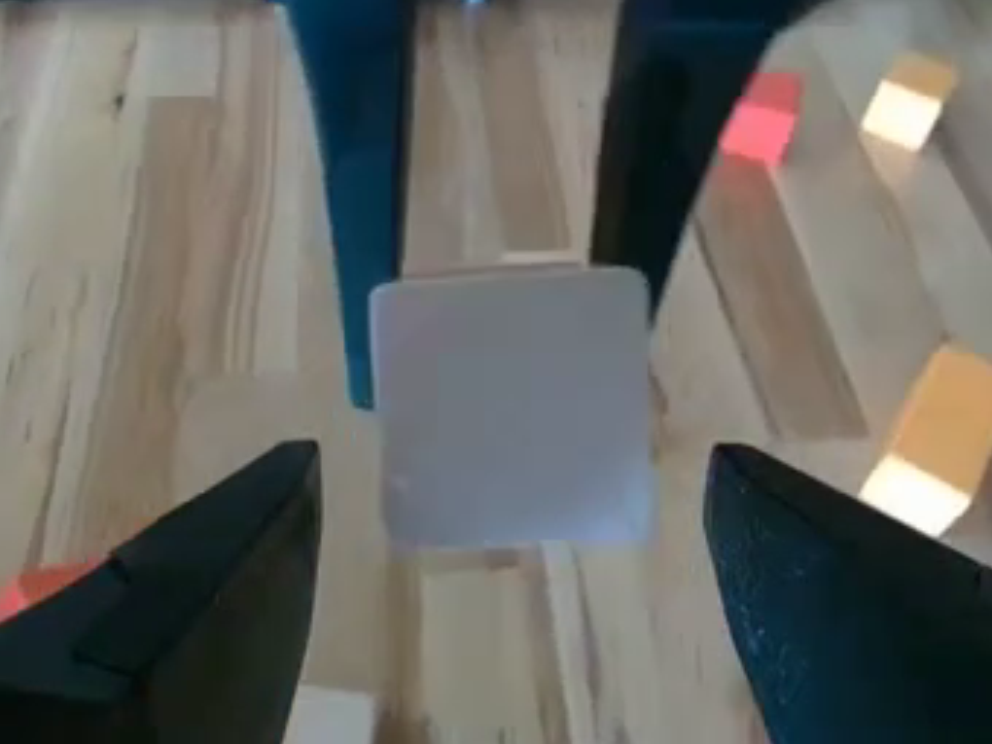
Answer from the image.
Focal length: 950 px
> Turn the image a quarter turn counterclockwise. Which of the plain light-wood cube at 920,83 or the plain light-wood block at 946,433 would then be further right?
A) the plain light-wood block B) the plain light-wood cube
A
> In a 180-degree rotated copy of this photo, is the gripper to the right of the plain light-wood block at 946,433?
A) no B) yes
B
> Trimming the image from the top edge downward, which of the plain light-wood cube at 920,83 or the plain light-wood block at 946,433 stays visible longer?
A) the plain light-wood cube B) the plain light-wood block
B
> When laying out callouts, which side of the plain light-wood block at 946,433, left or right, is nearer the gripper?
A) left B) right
A
